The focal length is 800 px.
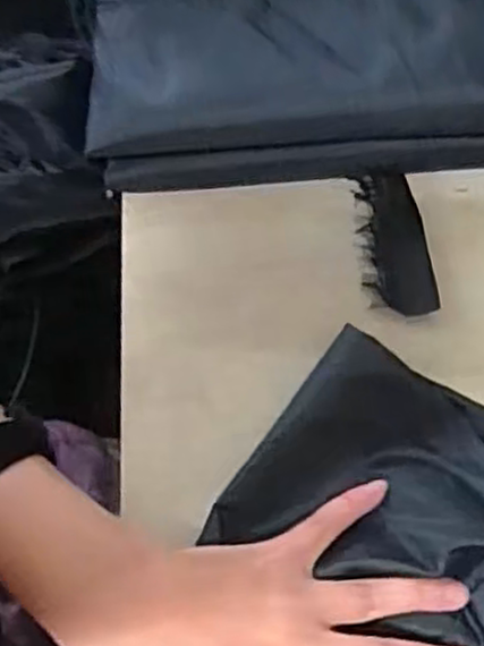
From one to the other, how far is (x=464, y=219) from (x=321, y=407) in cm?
14.4

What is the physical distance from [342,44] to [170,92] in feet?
0.32

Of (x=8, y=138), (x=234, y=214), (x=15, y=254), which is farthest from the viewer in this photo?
(x=8, y=138)

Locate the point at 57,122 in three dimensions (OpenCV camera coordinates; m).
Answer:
(-0.157, -0.170, 0.669)

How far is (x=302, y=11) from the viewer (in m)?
0.43

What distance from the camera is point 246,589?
353mm

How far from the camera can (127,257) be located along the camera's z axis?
1.489 ft

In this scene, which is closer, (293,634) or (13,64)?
(293,634)

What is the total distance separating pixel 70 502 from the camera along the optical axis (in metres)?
0.36

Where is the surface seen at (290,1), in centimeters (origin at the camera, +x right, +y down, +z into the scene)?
(2.7, -18.0, 43.0)

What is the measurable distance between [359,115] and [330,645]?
25.4 cm

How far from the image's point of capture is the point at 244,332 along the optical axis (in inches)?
16.93

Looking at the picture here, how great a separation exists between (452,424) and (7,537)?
0.21 metres

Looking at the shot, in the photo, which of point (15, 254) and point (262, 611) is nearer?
point (262, 611)

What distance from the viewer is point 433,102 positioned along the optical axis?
41.1 centimetres

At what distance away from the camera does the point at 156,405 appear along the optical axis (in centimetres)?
41.6

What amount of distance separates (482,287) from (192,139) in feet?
0.58

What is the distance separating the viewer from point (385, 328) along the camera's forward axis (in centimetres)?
42.9

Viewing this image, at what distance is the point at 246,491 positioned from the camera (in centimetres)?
39.3

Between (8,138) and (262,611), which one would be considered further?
(8,138)

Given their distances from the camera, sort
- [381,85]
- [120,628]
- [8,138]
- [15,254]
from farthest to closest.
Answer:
[8,138], [15,254], [381,85], [120,628]

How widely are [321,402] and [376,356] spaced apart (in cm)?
3.6

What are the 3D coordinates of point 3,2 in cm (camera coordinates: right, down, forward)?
(-38.7, -51.8, 125.1)
